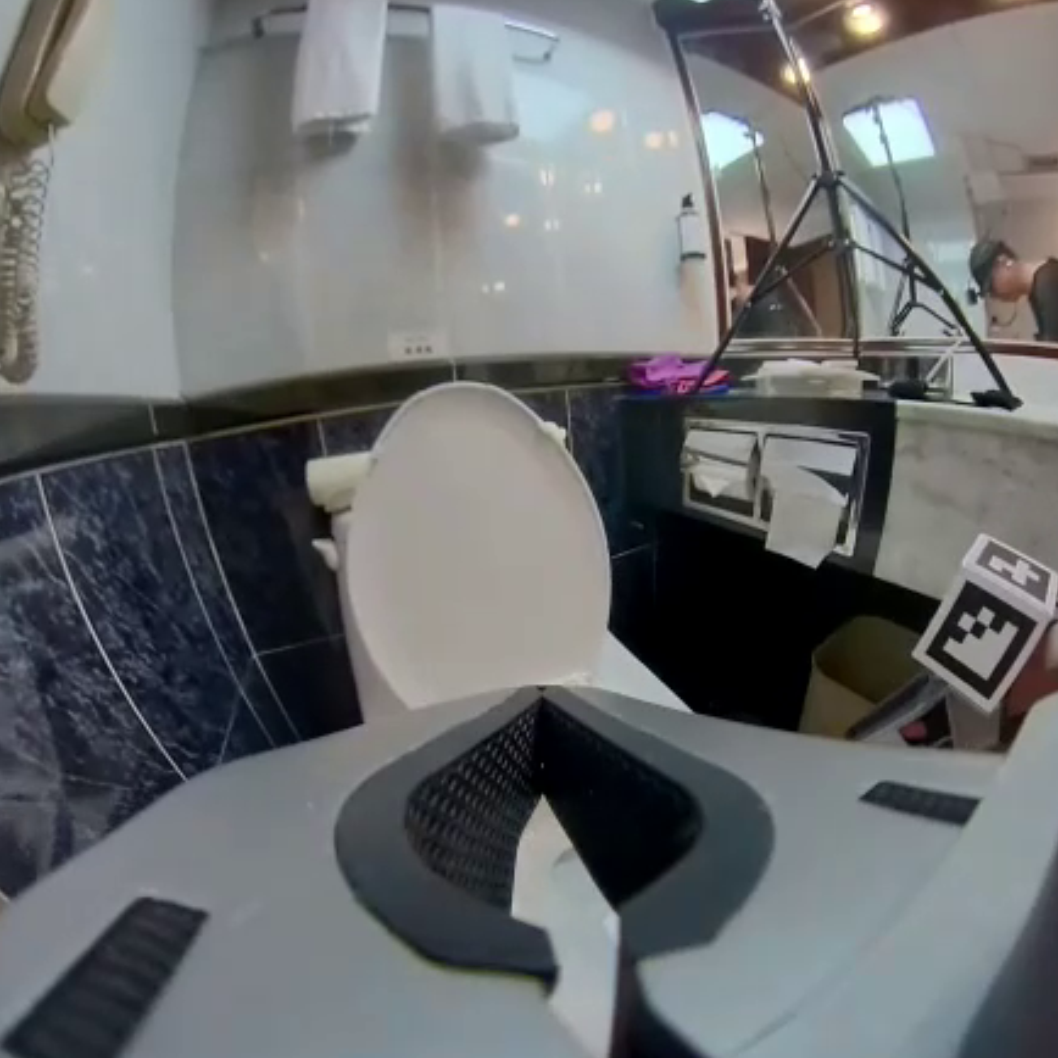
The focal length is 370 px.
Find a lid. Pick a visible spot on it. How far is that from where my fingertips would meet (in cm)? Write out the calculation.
Where the fingertips would meet: pixel (561, 671), depth ~ 11.0 cm
Lid: pixel (476, 569), depth ~ 47.2 cm
Forward = object depth - fingertip depth = 47.2 - 11.0 = 36.2 cm
Right of the fingertips ~ -8.5 cm
Down from the fingertips ~ 3.5 cm
Straight-line distance = sqrt(forward**2 + right**2 + down**2) = sqrt(36.2**2 + (-8.5)**2 + 3.5**2) = 37.3 cm
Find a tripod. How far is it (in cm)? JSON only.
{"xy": [773, 279], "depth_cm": 56.6}
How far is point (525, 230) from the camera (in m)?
0.612
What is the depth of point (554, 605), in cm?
51.3
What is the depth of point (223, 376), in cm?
46.6
